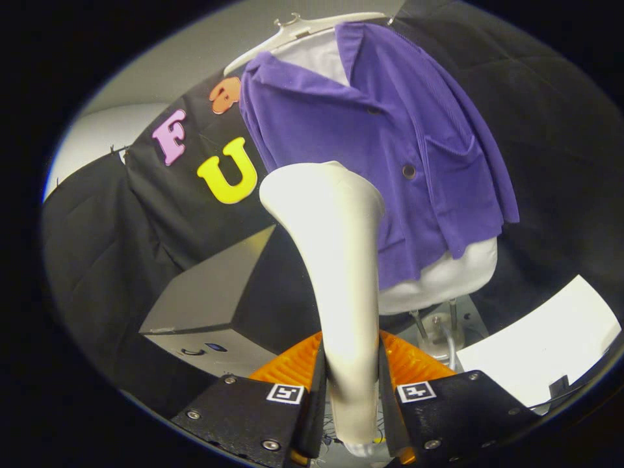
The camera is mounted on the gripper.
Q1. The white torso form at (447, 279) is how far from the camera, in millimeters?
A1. It's 352mm away.

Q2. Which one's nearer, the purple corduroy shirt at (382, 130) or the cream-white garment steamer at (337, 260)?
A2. The cream-white garment steamer is nearer.

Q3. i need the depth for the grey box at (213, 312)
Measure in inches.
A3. The depth is 12in.

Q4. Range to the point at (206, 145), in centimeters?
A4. Close to 90cm.

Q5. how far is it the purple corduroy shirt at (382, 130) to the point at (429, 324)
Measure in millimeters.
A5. About 1031mm.

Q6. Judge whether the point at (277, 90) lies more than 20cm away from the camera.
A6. yes

